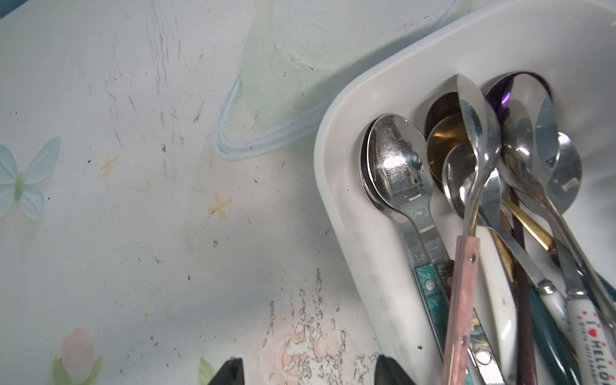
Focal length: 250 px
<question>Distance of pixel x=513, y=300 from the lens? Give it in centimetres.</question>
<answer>~15.1 centimetres</answer>
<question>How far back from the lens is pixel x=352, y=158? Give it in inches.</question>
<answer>~7.7 inches</answer>
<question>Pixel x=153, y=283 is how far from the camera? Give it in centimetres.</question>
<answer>~22.6 centimetres</answer>
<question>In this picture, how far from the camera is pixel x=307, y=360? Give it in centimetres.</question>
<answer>~18.3 centimetres</answer>
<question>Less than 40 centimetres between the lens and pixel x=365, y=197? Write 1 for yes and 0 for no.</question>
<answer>1</answer>
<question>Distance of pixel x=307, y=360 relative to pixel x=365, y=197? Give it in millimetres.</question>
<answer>~124 millimetres</answer>
